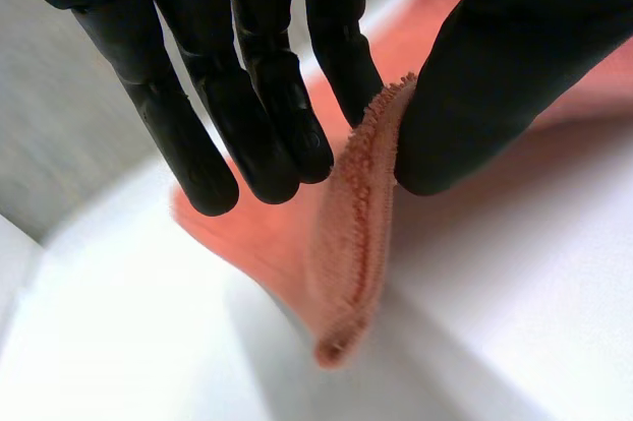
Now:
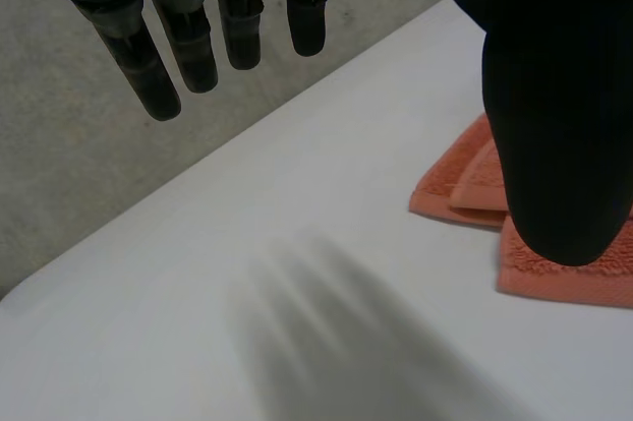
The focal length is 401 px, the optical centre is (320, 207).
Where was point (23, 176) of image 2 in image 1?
[58, 112]
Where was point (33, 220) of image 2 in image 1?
[69, 159]
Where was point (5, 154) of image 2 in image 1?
[38, 88]
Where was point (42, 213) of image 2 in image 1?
[78, 152]
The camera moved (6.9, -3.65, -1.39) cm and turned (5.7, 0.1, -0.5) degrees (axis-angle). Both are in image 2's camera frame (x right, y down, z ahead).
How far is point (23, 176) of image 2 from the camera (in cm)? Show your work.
Match in image 1: (58, 112)
Lens distortion: small
Corrected for the turn = (58, 112) rotated by (-5.7, -0.1, 0.5) degrees = (63, 151)
Disparity in x = 63 − 23 = 40 px
Pixels from centre = 63 − 320 = -257 px
Depth = (focal length × move right − pixels from centre × move ahead) / disparity = (401 × 6.9 − (-257) × (-1.39)) / 40 = (2766.9 − 357.23) / 40 = 2409.67 / 40 = 60.2 cm
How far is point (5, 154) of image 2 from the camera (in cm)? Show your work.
Match in image 1: (38, 88)
Lens distortion: small
Corrected for the turn = (38, 88) rotated by (-5.7, -0.1, 0.5) degrees = (45, 128)
Disparity in x = 45 − 5 = 40 px
Pixels from centre = 45 − 320 = -275 px
Depth = (focal length × move right − pixels from centre × move ahead) / disparity = (401 × 6.9 − (-275) × (-1.39)) / 40 = (2766.9 − 382.25) / 40 = 2384.65 / 40 = 59.6 cm
